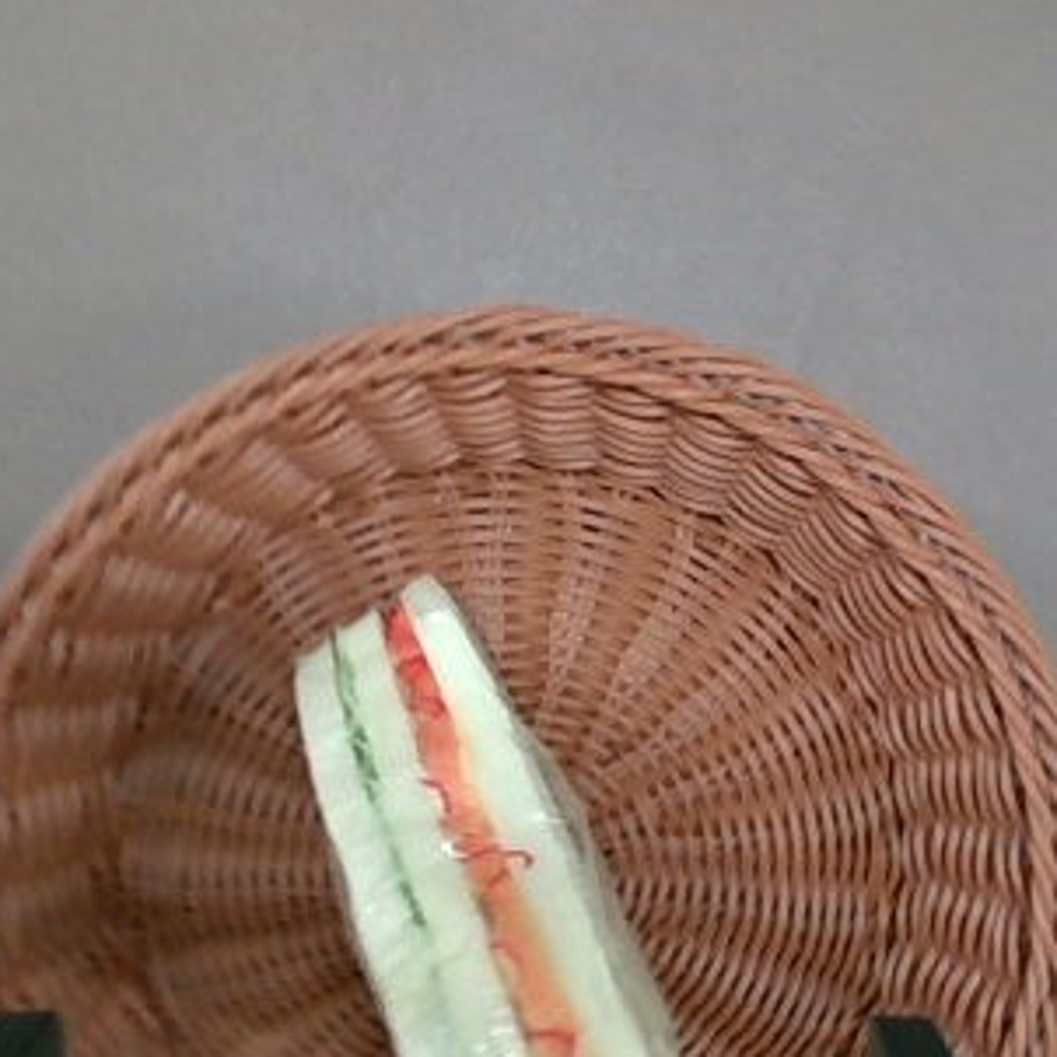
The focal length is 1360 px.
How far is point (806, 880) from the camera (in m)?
0.38
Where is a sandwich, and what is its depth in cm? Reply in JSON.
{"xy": [474, 918], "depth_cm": 29.1}
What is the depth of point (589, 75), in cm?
37.4
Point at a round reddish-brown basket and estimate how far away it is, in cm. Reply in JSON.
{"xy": [880, 656], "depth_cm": 36.9}
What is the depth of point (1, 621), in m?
0.33
